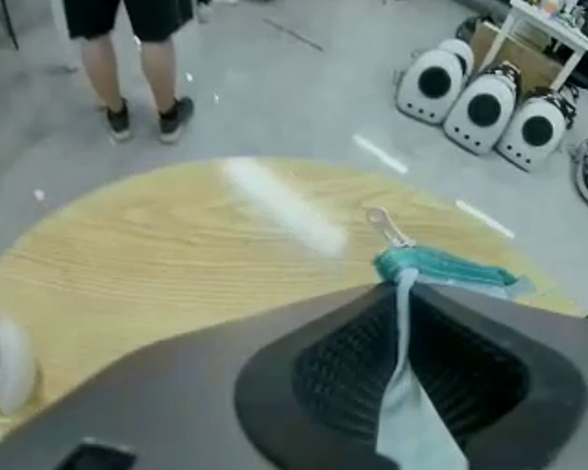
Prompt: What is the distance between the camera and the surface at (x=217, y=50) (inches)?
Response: Its depth is about 63.3 in.

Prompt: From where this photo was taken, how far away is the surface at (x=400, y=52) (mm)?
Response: Looks like 1789 mm.

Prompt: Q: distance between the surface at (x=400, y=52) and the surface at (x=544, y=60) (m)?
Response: I get 1.142 m.

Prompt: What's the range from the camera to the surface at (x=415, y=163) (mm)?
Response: Its depth is about 1253 mm.

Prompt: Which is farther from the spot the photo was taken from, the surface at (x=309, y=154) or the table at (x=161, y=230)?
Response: the surface at (x=309, y=154)

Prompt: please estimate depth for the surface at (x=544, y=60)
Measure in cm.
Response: Its depth is about 107.8 cm.

